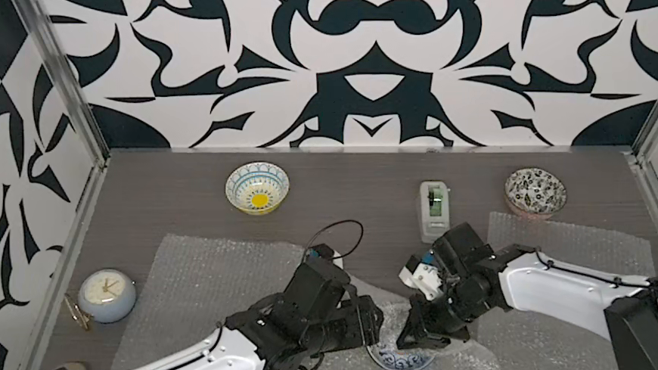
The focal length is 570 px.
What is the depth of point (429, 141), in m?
1.261
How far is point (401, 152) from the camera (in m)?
1.272
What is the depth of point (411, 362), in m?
0.918
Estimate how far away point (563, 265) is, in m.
0.644
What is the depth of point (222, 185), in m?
1.097
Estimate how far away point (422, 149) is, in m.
1.267
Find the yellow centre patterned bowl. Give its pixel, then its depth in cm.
(253, 188), 114.3 cm
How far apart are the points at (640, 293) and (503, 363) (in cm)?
41.1
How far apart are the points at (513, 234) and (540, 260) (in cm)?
41.7
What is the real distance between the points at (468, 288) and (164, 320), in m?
0.534
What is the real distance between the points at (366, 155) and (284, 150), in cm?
17.9
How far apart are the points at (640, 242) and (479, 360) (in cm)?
41.6
